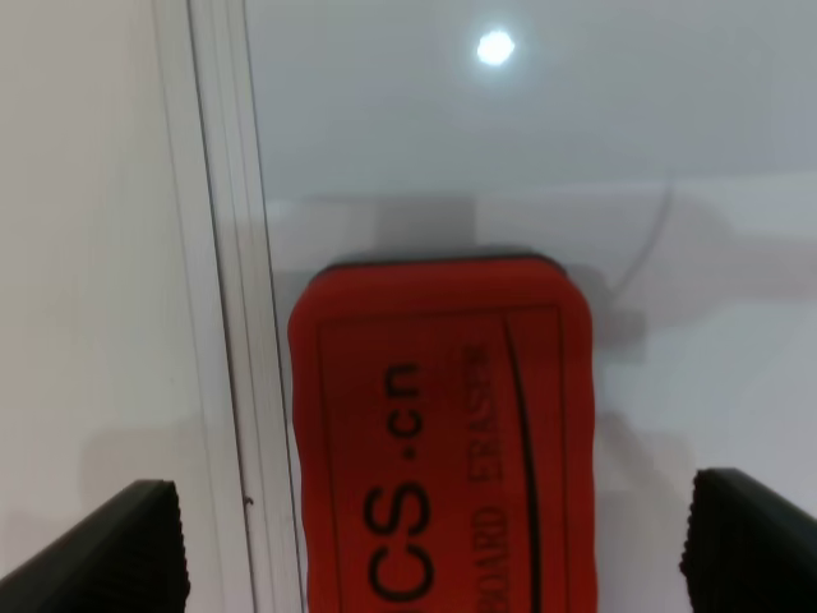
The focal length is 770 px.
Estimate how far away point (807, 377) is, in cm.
16.7
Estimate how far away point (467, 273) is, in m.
0.145
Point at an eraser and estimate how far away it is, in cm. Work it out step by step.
Position in the image: (441, 420)
Edges: (296, 437), (594, 432)
Apparent span = √((594 - 296)² + (437 - 432)²) = 298 px
Real span ≈ 5.6 cm
Depth = focal length · real span / apparent span = 770 · 5.6 / 298 = 14.5 cm
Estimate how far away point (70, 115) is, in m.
0.153
